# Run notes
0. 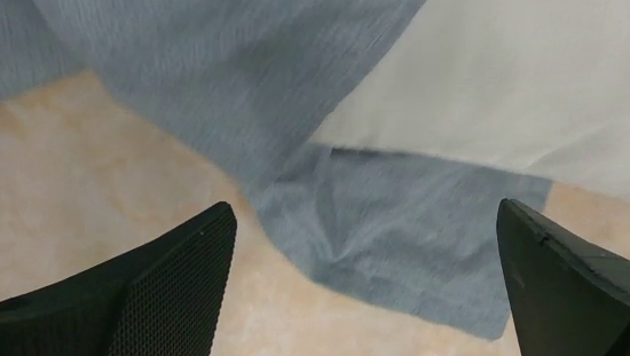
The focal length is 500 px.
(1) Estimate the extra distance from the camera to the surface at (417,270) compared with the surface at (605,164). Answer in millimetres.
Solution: 119 mm.
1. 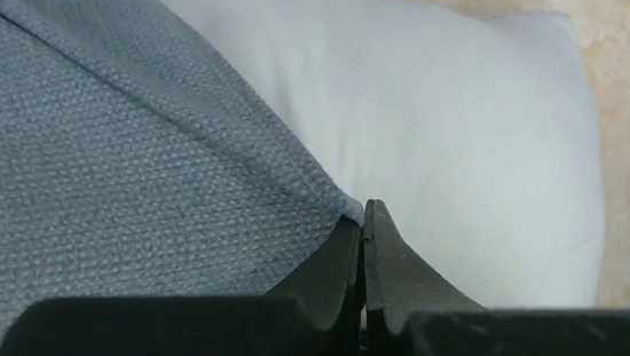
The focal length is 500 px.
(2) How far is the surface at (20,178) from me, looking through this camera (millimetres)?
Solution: 194 mm.
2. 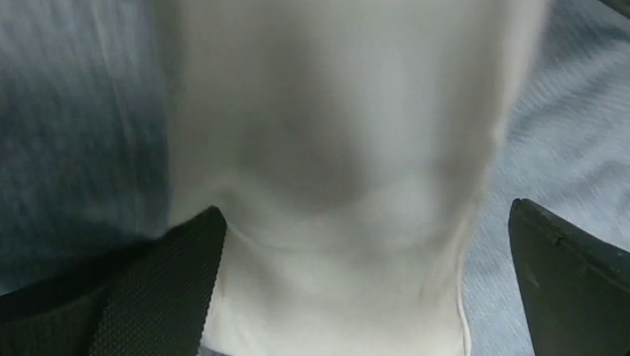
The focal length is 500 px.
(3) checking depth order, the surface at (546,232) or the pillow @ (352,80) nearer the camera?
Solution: The surface at (546,232).
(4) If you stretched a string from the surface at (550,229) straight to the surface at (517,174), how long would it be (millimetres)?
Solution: 122 mm.
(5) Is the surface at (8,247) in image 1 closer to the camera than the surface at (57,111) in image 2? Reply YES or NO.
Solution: NO.
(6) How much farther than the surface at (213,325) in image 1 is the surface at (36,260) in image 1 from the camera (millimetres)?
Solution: 153 mm.
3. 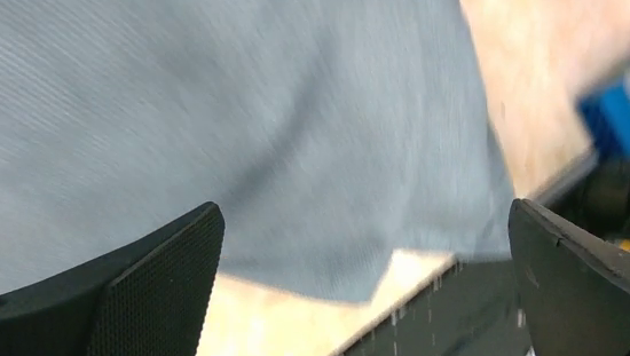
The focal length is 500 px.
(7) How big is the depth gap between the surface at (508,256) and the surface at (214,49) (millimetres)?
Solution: 245 mm.
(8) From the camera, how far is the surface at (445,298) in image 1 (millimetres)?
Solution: 34 mm.
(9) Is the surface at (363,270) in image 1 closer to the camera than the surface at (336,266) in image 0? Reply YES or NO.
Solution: YES.
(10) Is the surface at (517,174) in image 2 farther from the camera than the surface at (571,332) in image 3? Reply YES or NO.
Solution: YES.
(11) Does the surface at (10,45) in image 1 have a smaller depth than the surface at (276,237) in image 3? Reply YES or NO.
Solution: YES.
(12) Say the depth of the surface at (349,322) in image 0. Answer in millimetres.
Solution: 330 mm.
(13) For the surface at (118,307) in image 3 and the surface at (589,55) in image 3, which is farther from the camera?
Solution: The surface at (589,55) in image 3.
